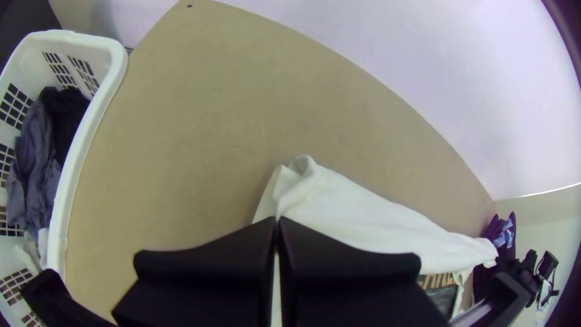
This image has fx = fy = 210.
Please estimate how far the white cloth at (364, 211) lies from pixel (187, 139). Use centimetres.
roughly 21.3 cm

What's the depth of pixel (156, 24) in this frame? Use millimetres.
Roughly 195 mm from the viewpoint.

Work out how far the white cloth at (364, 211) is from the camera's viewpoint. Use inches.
Close to 9.2 in.

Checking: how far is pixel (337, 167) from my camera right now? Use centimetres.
Looks like 23.6 cm.

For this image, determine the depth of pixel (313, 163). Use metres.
Somewhere near 0.219 m.

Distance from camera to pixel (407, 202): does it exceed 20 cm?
yes

